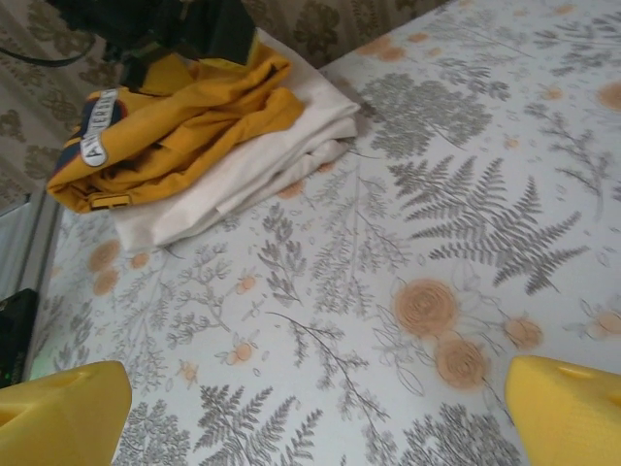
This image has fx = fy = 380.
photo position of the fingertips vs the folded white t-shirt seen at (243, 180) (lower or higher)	lower
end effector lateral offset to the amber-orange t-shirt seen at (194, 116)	101 mm to the left
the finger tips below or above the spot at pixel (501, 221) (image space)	below
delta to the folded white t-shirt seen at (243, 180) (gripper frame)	62 mm to the left / 29 mm down / 258 mm forward
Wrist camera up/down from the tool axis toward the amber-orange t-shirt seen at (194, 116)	up
